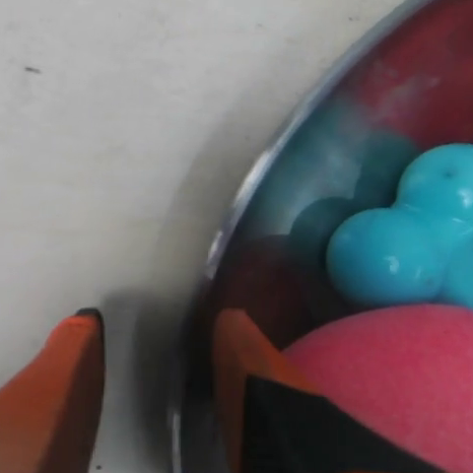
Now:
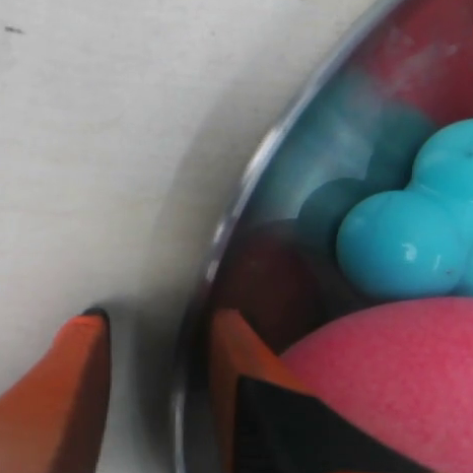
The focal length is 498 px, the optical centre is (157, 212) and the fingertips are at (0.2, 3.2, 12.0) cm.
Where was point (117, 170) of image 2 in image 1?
[120, 192]
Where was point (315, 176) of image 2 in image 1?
[306, 194]
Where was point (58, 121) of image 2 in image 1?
[67, 149]
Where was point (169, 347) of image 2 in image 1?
[167, 351]
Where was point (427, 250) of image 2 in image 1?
[409, 262]
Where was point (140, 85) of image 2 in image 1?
[141, 117]
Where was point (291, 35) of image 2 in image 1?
[276, 70]
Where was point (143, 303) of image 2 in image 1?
[142, 313]
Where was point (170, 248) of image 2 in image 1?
[167, 262]
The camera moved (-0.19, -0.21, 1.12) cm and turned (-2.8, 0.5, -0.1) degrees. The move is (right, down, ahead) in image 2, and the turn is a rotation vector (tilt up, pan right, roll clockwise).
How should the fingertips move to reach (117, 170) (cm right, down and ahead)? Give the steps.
In image 1: (120, 192)
Lens distortion: small
Corrected for the turn = (120, 192) rotated by (2.8, -0.5, 0.1) degrees = (116, 167)
Parallax in y = 167 - 170 = -3 px, too small to triangulate
Depth by eye ≈ 10.9 cm
Right of the camera = (x - centre x) · depth / focal length = (117 - 157) · 10.9 / 498 = -0.9 cm
Down from the camera = (y - centre y) · depth / focal length = (170 - 212) · 10.9 / 498 = -0.9 cm
From the fingertips = (right, down, depth) - fingertips = (-0.9, -0.9, 10.9) - (0.2, 3.2, 12.0) = (-1.1, -4.1, -1.1) cm
Between the fingers? no
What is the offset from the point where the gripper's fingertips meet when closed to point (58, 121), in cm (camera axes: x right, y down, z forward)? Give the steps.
In image 1: (67, 149)
Lens distortion: small
Corrected for the turn = (67, 149) rotated by (2.8, -0.5, 0.1) degrees = (62, 124)
Parallax in x = 62 - 58 = 4 px, too small to triangulate
Depth by eye ≈ 10.3 cm
Right of the camera = (x - centre x) · depth / focal length = (58 - 157) · 10.3 / 498 = -2.0 cm
Down from the camera = (y - centre y) · depth / focal length = (121 - 212) · 10.3 / 498 = -1.9 cm
From the fingertips = (right, down, depth) - fingertips = (-2.0, -1.9, 10.3) - (0.2, 3.2, 12.0) = (-2.2, -5.1, -1.7) cm
Between the fingers? no
